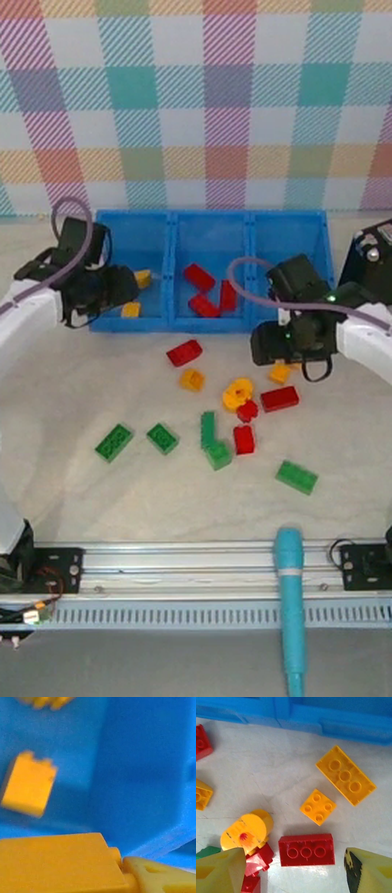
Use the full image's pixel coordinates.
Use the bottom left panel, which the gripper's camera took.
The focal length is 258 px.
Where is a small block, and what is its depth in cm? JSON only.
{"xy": [28, 784], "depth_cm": 18.7}
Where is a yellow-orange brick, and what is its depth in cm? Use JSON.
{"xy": [54, 878], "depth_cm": 7.3}
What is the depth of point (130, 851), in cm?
16.8
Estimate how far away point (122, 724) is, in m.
0.214
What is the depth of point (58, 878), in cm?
7.2
